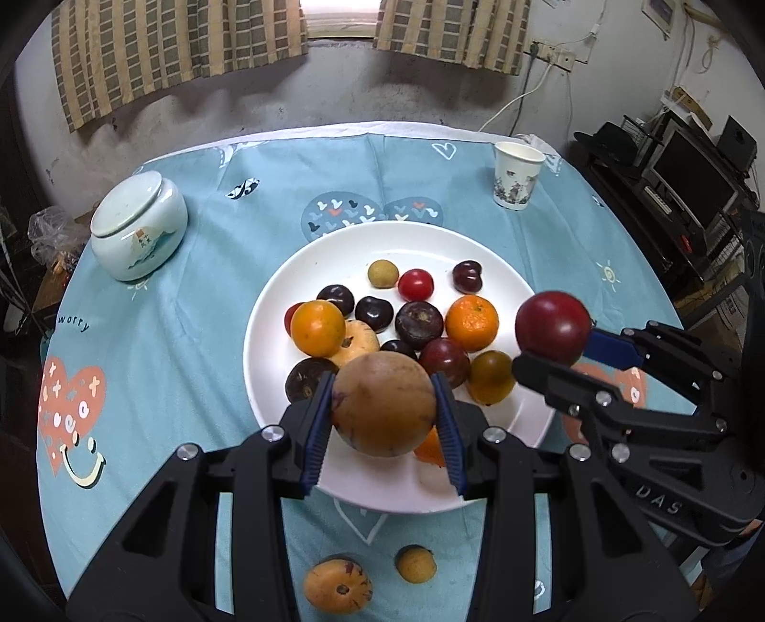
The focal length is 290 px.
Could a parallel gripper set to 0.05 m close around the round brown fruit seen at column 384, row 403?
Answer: yes
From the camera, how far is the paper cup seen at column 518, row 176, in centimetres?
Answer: Its depth is about 32.6 cm.
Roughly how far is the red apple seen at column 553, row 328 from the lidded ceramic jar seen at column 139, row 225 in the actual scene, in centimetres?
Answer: Approximately 35.3 cm.
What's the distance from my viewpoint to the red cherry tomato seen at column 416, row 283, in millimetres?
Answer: 249 mm or so.
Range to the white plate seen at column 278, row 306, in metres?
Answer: Around 0.232 m.
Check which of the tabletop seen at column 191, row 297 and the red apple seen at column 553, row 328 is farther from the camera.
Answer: Looks like the tabletop.
